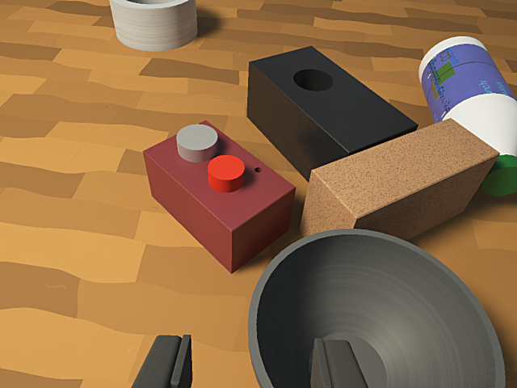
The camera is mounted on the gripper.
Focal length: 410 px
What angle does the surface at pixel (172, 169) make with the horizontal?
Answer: ~1 deg
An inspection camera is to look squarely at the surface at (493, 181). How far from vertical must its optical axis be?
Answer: ~90 deg
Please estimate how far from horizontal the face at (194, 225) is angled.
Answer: ~90 deg
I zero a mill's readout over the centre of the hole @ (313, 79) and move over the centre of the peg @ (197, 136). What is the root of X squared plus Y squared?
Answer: ~11.6 centimeters
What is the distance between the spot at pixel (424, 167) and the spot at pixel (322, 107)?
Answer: ~8.9 centimeters
